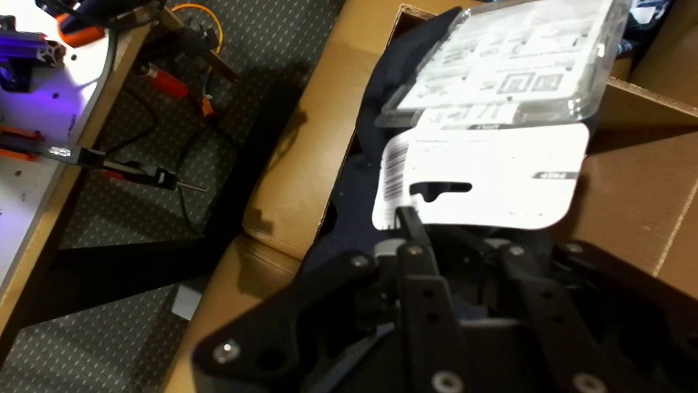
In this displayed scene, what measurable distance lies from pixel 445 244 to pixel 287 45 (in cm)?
118.5

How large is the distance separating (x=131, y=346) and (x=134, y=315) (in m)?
0.087

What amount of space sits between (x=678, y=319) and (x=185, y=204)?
4.005 ft

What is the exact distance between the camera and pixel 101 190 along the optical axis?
3.931ft

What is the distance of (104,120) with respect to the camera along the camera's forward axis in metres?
0.407

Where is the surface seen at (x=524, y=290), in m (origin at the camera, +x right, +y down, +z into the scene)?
(0.043, 0.023, 0.099)

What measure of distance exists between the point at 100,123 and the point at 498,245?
0.418m

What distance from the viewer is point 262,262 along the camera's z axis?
65.6cm

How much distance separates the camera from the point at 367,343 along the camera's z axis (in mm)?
122

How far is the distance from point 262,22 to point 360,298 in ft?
4.139

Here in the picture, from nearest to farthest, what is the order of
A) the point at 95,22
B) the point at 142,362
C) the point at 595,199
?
the point at 95,22
the point at 595,199
the point at 142,362

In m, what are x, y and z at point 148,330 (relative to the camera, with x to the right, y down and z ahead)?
(-0.583, 0.384, 1.150)

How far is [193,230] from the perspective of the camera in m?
1.169

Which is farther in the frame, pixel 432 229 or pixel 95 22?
pixel 95 22

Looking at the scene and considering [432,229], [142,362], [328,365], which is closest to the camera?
[328,365]

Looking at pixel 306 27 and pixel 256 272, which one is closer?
pixel 256 272

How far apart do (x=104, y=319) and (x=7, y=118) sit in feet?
3.170

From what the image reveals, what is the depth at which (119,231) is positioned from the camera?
118.7 cm

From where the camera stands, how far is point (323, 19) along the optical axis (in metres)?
1.204

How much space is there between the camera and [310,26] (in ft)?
3.952

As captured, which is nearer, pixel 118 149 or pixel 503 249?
pixel 503 249

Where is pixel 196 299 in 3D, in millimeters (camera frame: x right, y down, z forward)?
(-419, 279, 1083)

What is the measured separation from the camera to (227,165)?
1.178 meters
